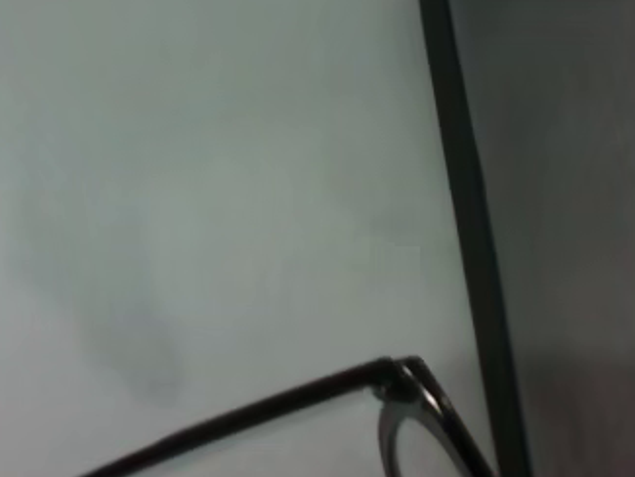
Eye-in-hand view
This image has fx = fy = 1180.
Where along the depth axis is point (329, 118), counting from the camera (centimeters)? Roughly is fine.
27 cm
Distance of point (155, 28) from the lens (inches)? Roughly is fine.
10 in
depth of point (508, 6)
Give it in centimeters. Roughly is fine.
28 cm
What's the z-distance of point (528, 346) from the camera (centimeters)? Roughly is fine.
26 cm
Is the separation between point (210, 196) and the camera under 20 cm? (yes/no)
No
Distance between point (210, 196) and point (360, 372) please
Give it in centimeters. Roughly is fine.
5 cm
